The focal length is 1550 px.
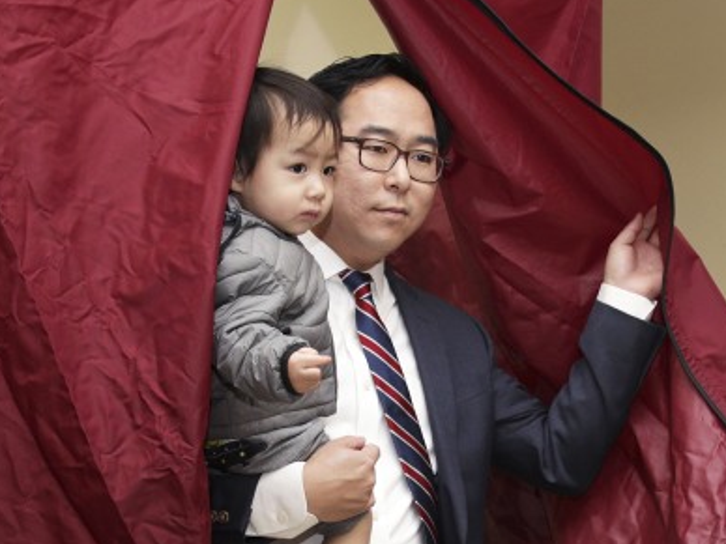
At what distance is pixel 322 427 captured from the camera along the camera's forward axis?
6.15ft

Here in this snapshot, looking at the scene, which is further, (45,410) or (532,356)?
(532,356)

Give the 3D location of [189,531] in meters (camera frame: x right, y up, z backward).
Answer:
(-0.18, -0.27, -1.62)

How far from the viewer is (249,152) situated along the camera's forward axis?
1897 millimetres

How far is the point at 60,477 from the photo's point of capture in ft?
5.25

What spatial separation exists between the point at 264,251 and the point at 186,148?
0.17m

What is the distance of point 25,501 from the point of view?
159 centimetres

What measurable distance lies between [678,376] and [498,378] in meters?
0.24

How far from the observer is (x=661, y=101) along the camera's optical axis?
544 cm

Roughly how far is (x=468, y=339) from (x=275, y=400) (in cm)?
42

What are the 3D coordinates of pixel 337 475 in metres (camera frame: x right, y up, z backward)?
(-0.03, -0.23, -1.78)

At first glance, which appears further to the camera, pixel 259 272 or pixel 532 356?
pixel 532 356

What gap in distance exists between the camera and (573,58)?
7.32 feet

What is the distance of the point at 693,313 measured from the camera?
2081mm

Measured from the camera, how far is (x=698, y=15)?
5389mm

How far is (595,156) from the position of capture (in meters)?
2.09

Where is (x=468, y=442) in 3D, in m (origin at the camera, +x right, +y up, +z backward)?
(0.14, -0.22, -2.00)

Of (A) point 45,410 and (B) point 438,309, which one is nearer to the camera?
(A) point 45,410

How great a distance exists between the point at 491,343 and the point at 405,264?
0.24m

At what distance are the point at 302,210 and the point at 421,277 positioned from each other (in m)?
0.48

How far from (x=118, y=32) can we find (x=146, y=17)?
0.13ft
